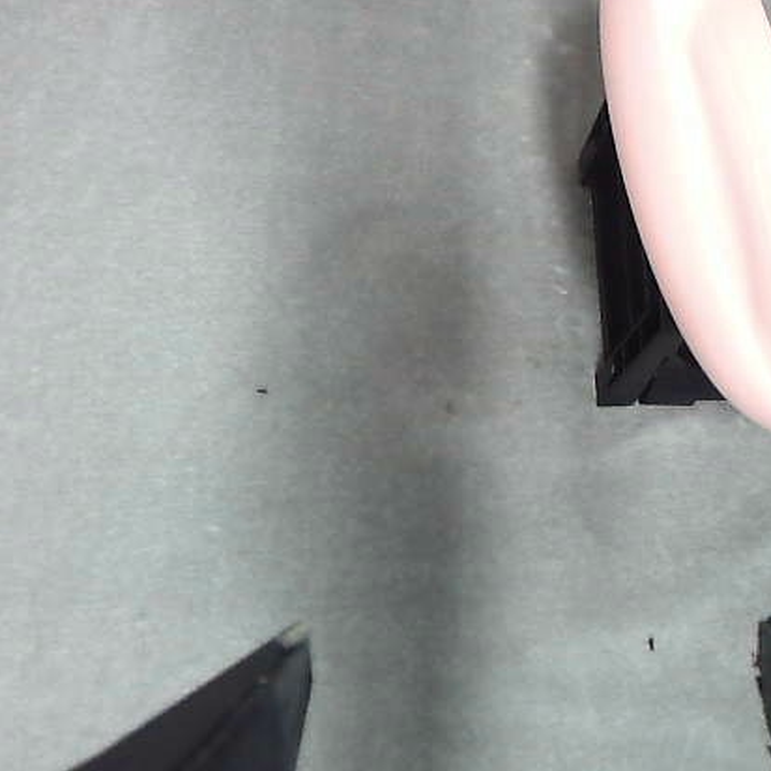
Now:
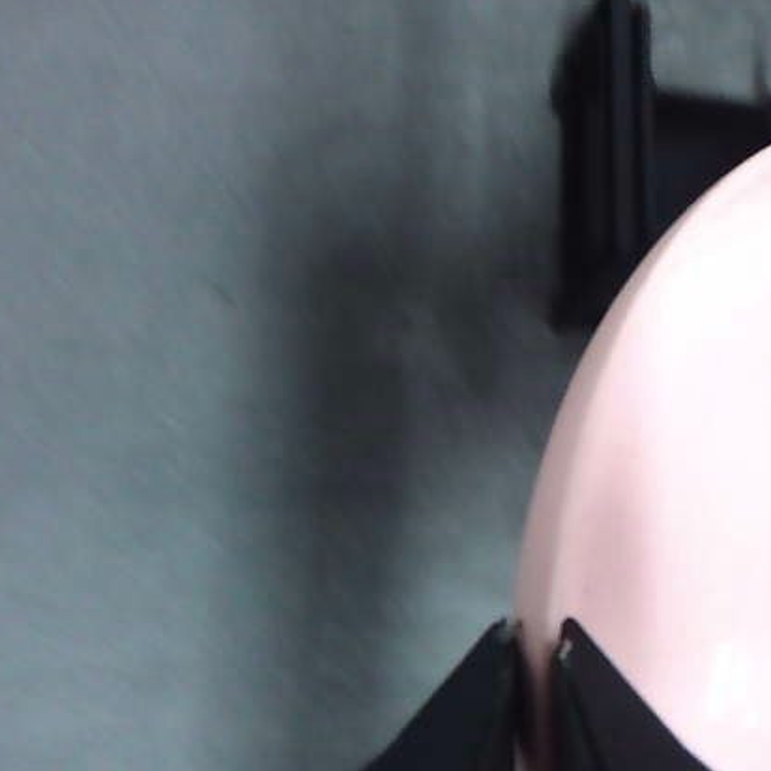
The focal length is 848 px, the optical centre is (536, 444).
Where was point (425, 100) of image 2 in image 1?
[456, 183]
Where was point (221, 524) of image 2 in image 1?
[264, 634]
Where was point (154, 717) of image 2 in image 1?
out of view
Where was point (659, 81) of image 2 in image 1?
hidden
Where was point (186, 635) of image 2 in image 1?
hidden
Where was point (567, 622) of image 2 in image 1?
on the gripper
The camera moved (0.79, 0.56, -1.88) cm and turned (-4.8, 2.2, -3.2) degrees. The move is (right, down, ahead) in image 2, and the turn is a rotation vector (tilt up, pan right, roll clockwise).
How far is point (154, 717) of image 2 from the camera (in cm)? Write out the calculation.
In image 1: out of view, so can't triangulate
Estimated depth ≈ 30.6 cm
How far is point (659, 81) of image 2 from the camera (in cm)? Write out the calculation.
In image 1: hidden, so can't triangulate
Estimated depth ≈ 41.5 cm
